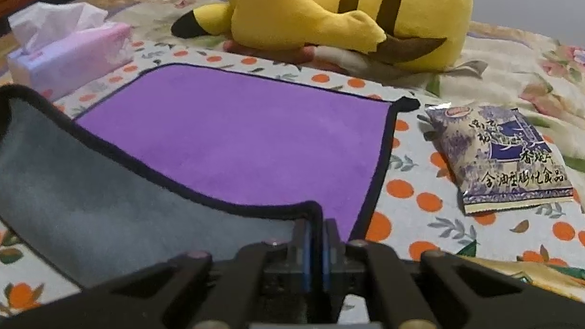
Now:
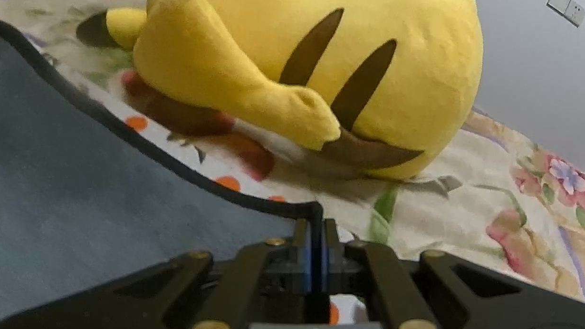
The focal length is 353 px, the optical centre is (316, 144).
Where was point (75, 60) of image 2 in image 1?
[182, 45]
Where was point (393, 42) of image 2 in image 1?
out of view
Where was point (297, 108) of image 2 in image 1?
[354, 24]
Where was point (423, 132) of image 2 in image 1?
[440, 24]
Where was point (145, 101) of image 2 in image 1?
[248, 53]
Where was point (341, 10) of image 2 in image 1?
out of view
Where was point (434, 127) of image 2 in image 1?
[447, 19]
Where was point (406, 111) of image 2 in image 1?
[424, 11]
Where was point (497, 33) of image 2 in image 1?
out of view
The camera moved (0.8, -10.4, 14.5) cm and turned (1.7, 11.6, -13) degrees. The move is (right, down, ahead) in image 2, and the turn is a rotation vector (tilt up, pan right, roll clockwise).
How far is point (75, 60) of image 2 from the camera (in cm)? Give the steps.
In image 1: (182, 45)
Lens distortion: too large to triangulate
Estimated depth ≈ 34.3 cm
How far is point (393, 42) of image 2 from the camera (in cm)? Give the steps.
In image 1: out of view, so can't triangulate
Estimated depth ≈ 29.6 cm
